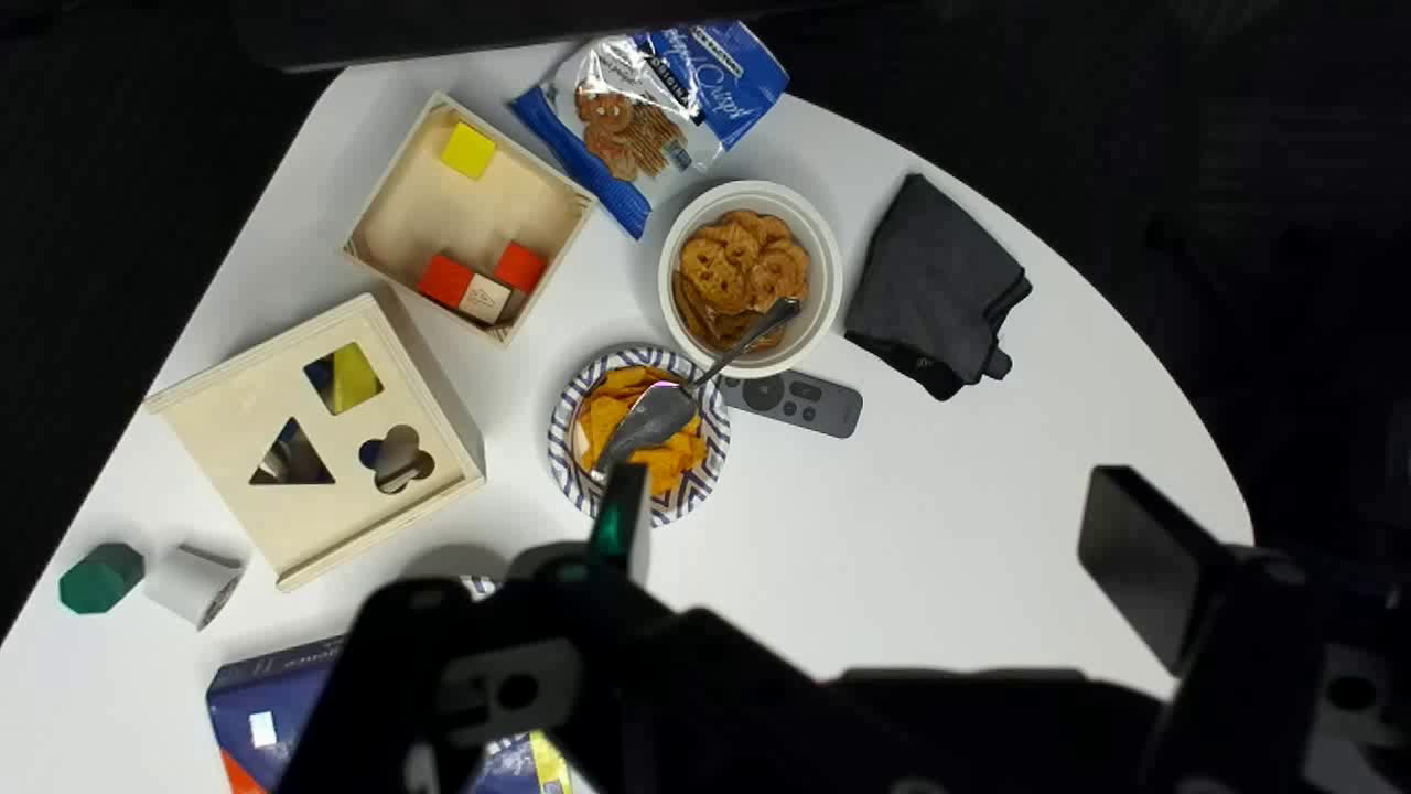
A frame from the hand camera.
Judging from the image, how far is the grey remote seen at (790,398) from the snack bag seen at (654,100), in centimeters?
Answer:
Roughly 27.4 centimeters.
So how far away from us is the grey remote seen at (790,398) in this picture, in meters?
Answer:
Roughly 0.721 meters.
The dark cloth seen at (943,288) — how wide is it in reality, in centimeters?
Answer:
Roughly 14.1 centimeters.
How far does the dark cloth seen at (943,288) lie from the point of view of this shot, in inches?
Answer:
Roughly 28.4 inches.
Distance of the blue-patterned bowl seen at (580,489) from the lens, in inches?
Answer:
Roughly 26.2 inches.
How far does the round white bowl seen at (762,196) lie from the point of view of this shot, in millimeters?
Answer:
Roughly 640 millimeters.
